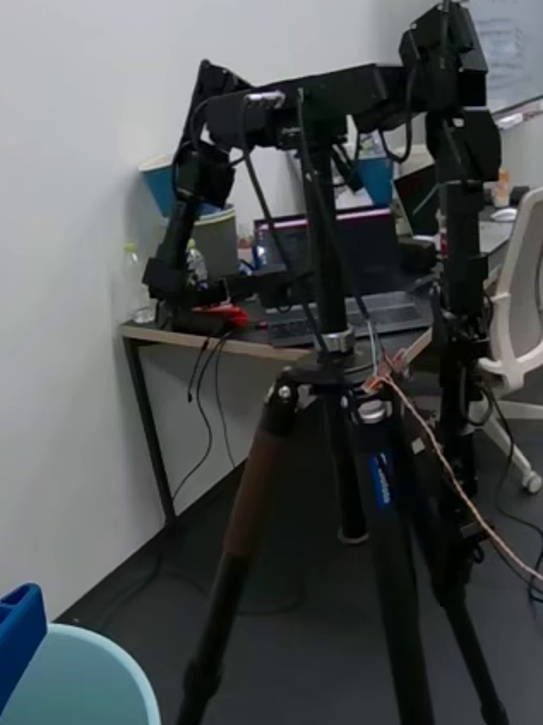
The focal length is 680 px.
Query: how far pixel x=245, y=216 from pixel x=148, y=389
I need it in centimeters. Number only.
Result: 63.0
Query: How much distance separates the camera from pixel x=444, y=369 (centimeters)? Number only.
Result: 65.9
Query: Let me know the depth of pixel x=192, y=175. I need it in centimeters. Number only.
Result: 78.6
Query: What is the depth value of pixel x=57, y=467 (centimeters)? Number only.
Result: 172.4
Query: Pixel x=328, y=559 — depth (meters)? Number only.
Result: 1.883
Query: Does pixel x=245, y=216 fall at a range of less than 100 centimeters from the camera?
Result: No
